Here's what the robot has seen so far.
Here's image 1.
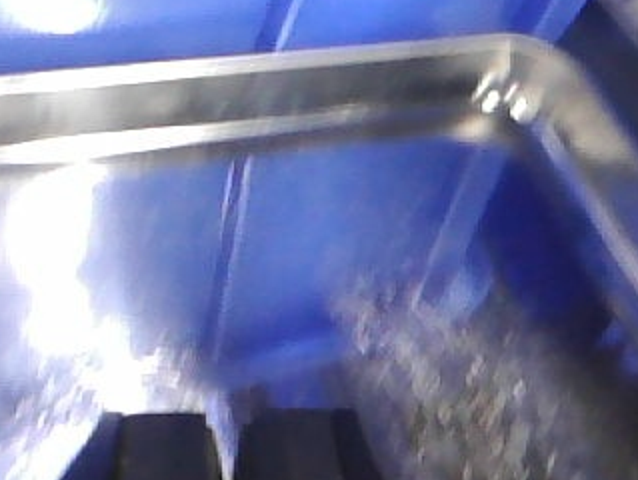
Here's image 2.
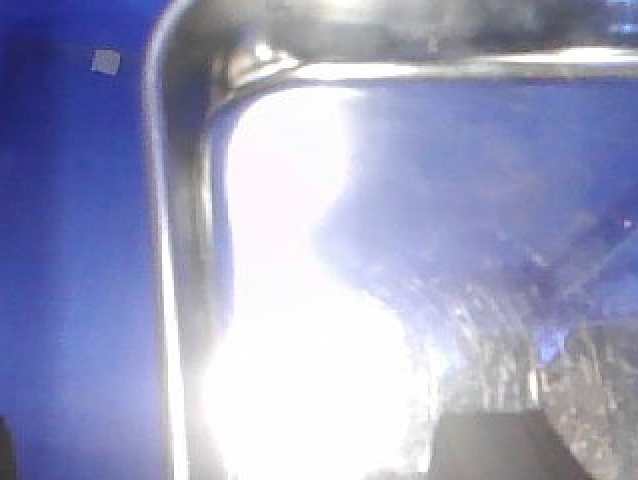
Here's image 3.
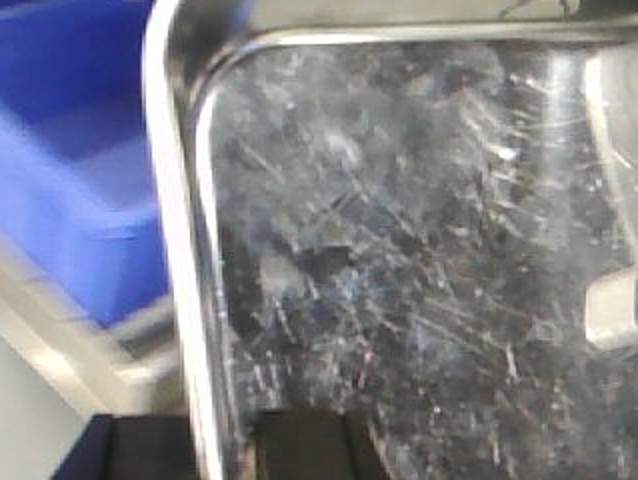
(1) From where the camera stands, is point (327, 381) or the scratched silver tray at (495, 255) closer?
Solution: point (327, 381)
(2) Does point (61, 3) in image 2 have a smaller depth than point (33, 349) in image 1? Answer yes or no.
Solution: no
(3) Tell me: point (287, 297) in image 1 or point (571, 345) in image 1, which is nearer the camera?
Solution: point (571, 345) in image 1
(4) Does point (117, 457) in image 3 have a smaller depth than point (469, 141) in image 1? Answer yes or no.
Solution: yes
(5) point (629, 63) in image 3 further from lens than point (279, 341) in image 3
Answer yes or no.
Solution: yes
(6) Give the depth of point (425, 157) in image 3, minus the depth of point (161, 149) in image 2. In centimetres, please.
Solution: 3.3 centimeters
